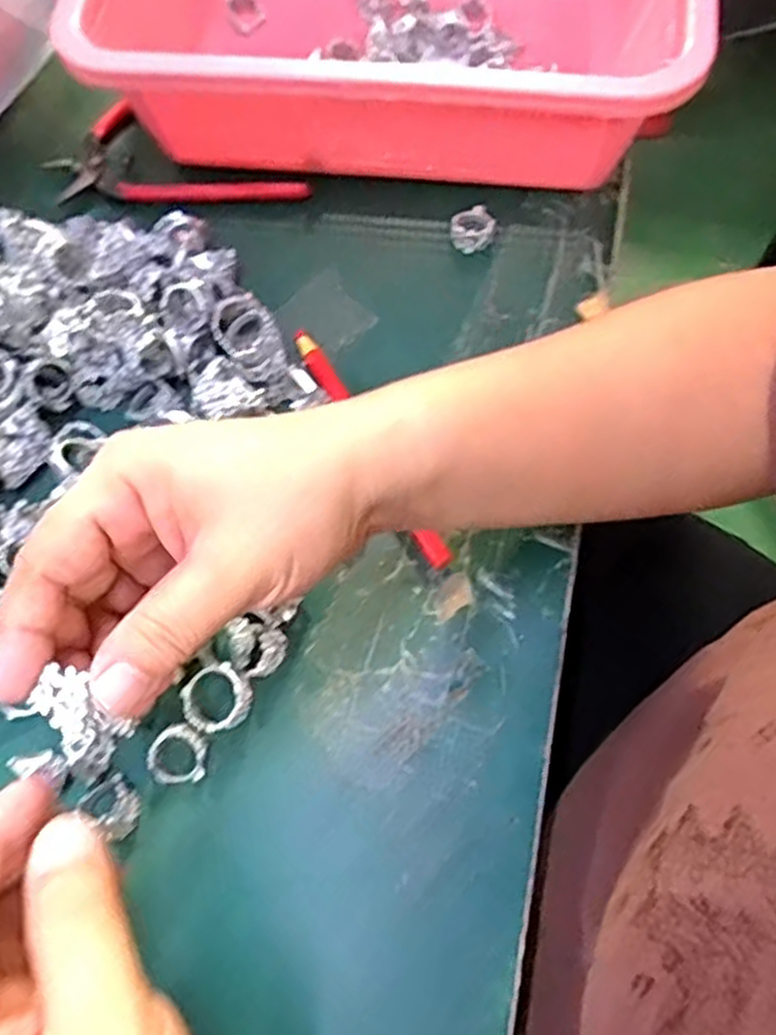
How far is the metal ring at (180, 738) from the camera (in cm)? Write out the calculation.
Edges: (177, 724), (177, 785)
Physical size ≈ 2.4 cm
Size in pixels = 785 - 724 = 61 px
Focal length ≈ 770 px
Distance = focal length * physical size / size in pixels = 770 * 2.4 / 61 = 30.3 cm
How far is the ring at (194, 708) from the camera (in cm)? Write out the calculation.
Edges: (180, 696), (253, 696)
Physical size ≈ 2.9 cm
Size in pixels = 253 - 180 = 73 px
Distance = focal length * physical size / size in pixels = 770 * 2.9 / 73 = 30.6 cm
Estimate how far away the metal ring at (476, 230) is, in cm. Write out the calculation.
Edges: (473, 206), (473, 255)
Physical size ≈ 2.6 cm
Size in pixels = 255 - 206 = 49 px
Distance = focal length * physical size / size in pixels = 770 * 2.6 / 49 = 40.9 cm
